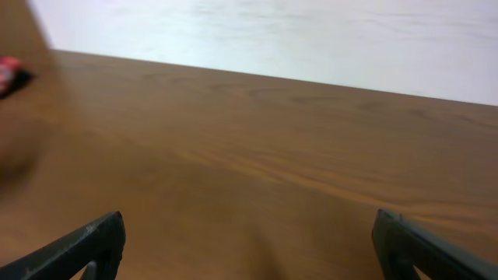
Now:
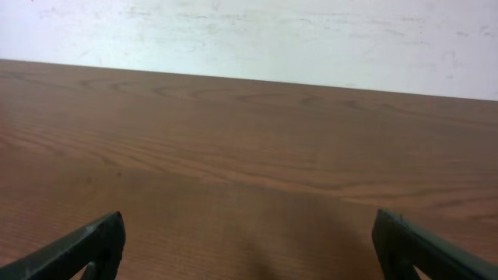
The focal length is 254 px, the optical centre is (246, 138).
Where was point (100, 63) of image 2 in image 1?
[162, 59]
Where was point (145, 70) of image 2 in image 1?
[203, 67]
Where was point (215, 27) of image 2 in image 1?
[276, 27]
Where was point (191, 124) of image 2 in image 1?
[247, 123]
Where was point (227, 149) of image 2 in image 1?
[285, 152]
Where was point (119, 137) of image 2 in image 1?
[180, 131]
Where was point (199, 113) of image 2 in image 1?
[256, 113]
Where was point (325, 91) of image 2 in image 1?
[389, 97]
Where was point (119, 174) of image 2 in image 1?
[180, 167]
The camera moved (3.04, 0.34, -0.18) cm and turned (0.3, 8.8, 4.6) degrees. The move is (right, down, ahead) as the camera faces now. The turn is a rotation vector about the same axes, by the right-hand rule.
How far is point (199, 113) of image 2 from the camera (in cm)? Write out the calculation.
Same point in image 1: (256, 113)
Lens distortion: small
Without the rotation = (256, 113) rotated by (-0.3, -8.8, -4.6) degrees = (215, 115)
Shift in x = 215 - 199 = 16 px
Pixels from centre = 215 - 246 = -31 px
Depth = (focal length * move right - pixels from centre * move ahead) / shift = (254 * 3.04 - (-31) * (-0.18)) / 16 = (772.16 - 5.58) / 16 = 766.58 / 16 = 47.9 cm
